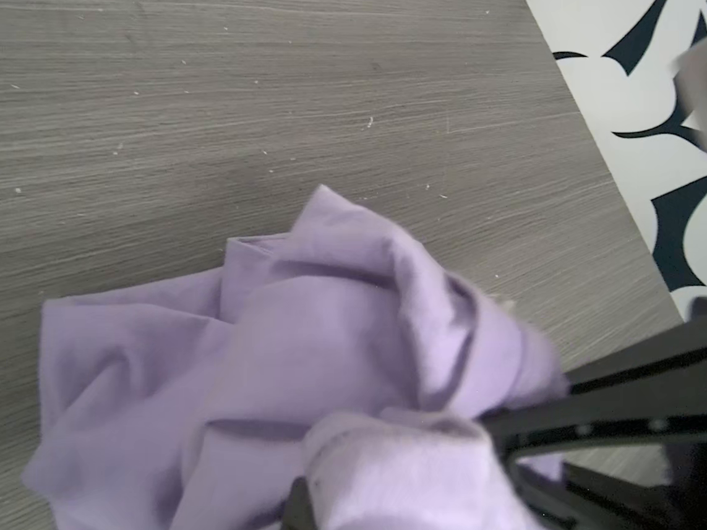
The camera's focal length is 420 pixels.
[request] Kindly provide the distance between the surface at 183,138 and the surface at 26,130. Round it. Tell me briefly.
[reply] They're about 4 in apart.
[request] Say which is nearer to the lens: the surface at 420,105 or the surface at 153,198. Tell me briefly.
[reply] Should be the surface at 153,198.
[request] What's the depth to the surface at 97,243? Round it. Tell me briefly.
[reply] I'd say 9 in.
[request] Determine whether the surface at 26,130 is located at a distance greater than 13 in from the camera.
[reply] No
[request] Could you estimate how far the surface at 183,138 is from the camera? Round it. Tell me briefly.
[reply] The camera is 11 in from the surface at 183,138.
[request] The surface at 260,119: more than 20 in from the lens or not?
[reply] No
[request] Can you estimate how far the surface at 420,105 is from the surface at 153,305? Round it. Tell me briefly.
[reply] Best guess: 12 in.
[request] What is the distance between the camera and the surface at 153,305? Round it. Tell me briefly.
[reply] That's 9 in.
